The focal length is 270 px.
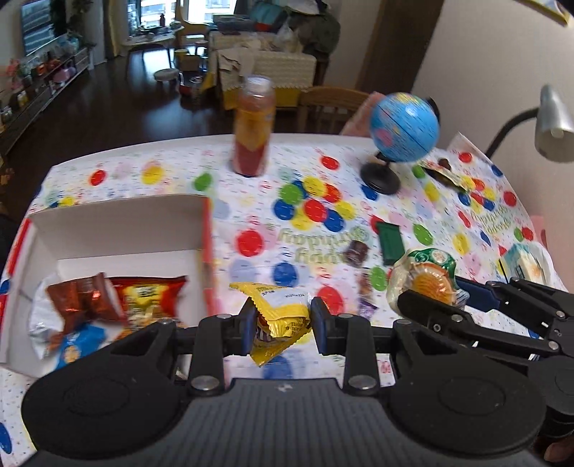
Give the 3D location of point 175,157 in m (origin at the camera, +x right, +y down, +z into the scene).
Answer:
(-0.226, -0.170, 0.508)

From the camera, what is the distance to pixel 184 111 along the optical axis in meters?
2.030

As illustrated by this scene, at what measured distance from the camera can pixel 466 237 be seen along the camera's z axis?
0.476 metres

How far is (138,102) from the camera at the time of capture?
208.5 centimetres

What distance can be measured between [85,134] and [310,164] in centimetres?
223.9

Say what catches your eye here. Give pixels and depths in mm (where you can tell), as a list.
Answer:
- red-and-white box (118, 219): 306 mm
- lamp (549, 121)
- green bar (390, 242): 444 mm
- yellow snack packet (278, 317): 129 mm
- brown wrapped sweet (356, 250): 403 mm
- juice bottle (253, 143): 442 mm

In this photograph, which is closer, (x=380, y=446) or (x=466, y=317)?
(x=380, y=446)

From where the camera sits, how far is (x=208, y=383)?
5.9 centimetres

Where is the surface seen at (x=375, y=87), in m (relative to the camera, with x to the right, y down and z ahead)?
(0.821, -1.367, 2.039)

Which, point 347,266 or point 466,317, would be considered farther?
point 347,266

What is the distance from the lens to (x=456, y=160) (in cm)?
65.3

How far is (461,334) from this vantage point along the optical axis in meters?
0.109

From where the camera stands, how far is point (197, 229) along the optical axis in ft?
1.153

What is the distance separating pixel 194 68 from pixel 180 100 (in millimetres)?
593

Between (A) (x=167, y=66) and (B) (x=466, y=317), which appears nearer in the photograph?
(B) (x=466, y=317)

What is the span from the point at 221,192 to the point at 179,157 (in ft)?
0.468

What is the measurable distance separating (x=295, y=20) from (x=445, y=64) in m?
1.424

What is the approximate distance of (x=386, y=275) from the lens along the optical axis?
41.2 centimetres
